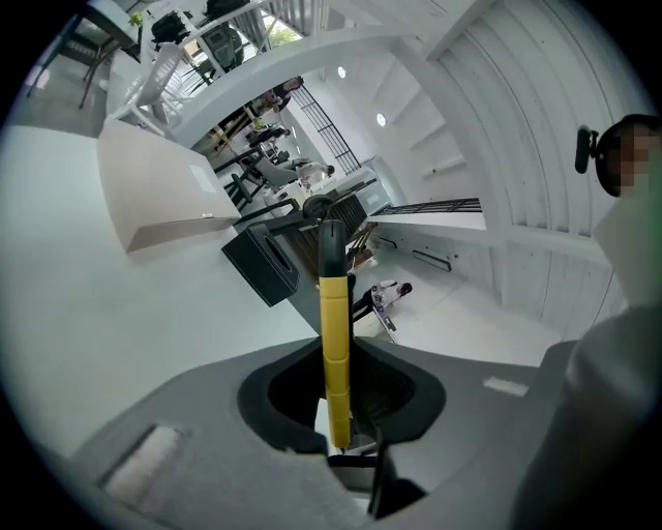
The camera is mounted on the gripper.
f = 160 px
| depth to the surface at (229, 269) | 0.33 meters |
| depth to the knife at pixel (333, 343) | 0.08 meters |
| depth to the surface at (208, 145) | 1.59 meters |
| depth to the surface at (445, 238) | 2.62 meters |
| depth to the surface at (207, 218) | 0.25 meters |
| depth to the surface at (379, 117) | 4.09 meters |
